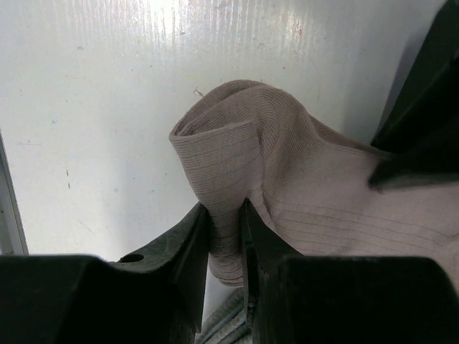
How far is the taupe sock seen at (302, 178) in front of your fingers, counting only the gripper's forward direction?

Around 1.2 cm forward.

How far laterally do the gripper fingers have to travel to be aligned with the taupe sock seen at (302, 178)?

Just about 4.1 cm to the right.

